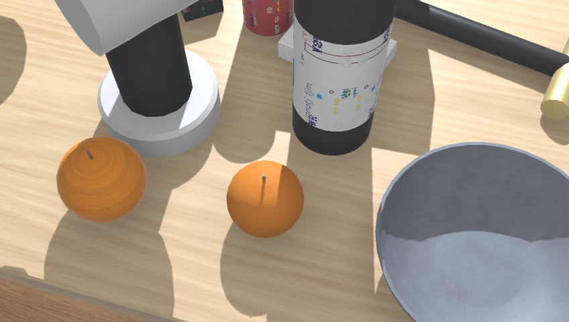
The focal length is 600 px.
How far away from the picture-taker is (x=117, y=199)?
0.482 meters

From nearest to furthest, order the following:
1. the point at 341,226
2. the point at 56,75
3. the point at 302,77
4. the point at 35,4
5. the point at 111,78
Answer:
the point at 302,77 → the point at 341,226 → the point at 111,78 → the point at 56,75 → the point at 35,4

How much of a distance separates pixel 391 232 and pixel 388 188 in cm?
3.7

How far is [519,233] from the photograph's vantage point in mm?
513

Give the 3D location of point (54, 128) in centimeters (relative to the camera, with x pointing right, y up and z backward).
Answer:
(-22.1, 3.1, -57.7)

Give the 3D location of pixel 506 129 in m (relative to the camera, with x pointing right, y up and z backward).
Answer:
(0.213, 0.030, -0.575)

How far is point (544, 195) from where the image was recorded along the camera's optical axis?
0.507 m

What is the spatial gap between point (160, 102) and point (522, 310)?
34.6 cm

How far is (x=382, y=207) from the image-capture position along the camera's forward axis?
47.5 cm

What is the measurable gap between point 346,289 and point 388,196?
0.274 ft

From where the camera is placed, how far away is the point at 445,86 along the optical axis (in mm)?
602

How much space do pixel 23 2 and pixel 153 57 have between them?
0.280 meters

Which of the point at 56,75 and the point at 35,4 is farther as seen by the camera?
the point at 35,4

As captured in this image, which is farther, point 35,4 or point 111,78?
point 35,4

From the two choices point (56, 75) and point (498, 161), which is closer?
point (498, 161)

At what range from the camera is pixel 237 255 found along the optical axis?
0.509 metres

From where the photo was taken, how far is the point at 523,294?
485mm

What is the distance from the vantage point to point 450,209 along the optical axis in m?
0.523

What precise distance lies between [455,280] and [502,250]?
5.1cm

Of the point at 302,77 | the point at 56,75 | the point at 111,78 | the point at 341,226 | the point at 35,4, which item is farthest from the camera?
the point at 35,4

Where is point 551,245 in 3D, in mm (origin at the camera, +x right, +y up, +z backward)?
(222, -70, -499)

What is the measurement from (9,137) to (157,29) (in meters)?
0.215

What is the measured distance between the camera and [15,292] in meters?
1.304
